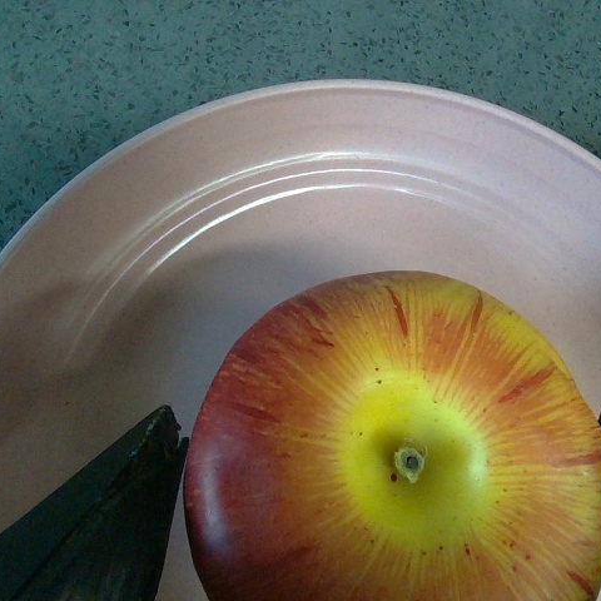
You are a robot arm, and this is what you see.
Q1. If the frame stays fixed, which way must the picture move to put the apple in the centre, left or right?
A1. Left.

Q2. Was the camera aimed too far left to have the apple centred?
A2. Yes.

